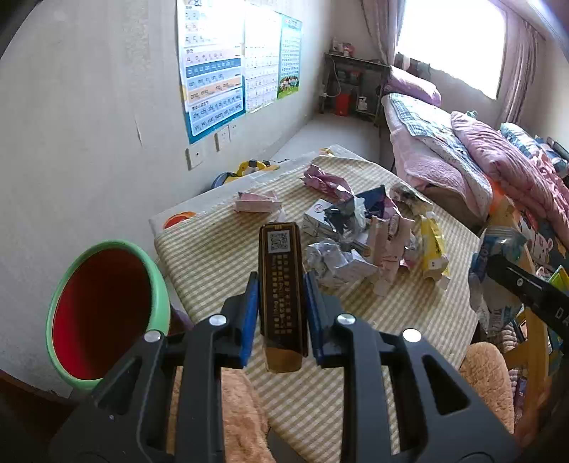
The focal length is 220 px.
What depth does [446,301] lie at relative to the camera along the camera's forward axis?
0.262 metres

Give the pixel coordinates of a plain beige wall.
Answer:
(89, 106)

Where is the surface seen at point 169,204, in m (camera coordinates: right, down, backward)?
(-0.404, -0.067, -0.704)

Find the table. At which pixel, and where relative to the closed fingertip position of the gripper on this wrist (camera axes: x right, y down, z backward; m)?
(221, 249), offset (-0.095, 0.005, -0.195)

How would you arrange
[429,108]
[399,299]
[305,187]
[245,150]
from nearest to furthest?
[399,299]
[305,187]
[245,150]
[429,108]

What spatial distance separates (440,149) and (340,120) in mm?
1831

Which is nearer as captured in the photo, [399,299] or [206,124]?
[399,299]

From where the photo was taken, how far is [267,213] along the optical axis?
1.263 feet

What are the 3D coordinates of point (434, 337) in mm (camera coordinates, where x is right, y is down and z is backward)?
(214, 161, -224)

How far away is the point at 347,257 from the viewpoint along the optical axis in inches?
10.33

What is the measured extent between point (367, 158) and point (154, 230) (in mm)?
1584

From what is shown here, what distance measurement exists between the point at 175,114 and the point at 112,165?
0.878ft

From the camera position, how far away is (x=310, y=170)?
430 millimetres

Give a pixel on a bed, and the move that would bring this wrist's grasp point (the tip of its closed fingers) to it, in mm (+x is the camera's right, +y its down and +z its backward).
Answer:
(444,150), offset (501, -263, -386)

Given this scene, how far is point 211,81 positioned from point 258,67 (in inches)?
14.72

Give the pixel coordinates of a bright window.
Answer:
(452, 38)

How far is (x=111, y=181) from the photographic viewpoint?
444mm

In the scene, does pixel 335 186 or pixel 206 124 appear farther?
pixel 206 124

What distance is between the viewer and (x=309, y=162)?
0.513 meters

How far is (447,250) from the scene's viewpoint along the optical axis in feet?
1.106

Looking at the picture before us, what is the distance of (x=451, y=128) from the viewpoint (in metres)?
0.952
